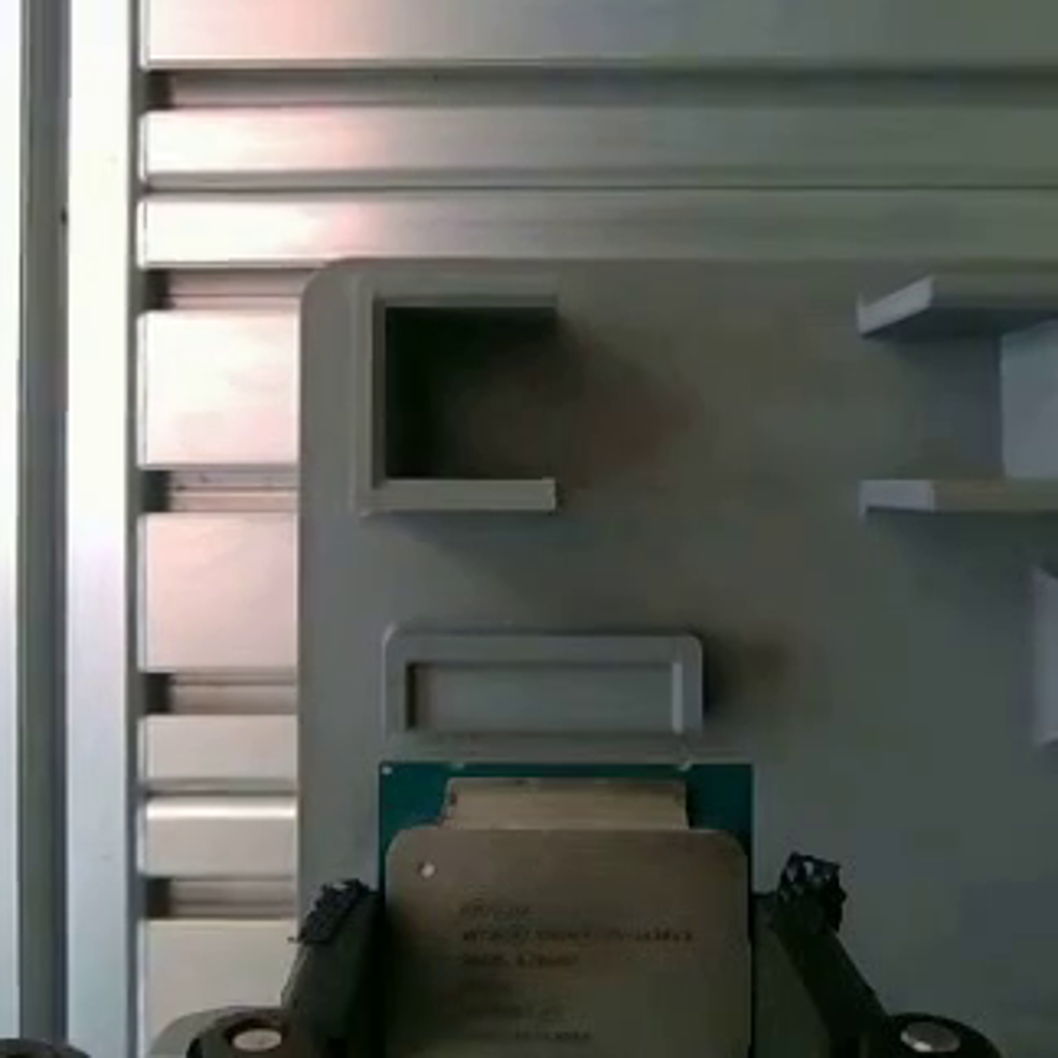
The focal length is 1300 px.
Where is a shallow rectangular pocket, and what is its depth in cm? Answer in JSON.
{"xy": [540, 680], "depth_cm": 23.6}
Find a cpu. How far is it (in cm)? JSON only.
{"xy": [563, 981], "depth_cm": 15.2}
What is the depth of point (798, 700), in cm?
24.7
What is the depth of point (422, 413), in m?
0.249
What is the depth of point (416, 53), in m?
0.256
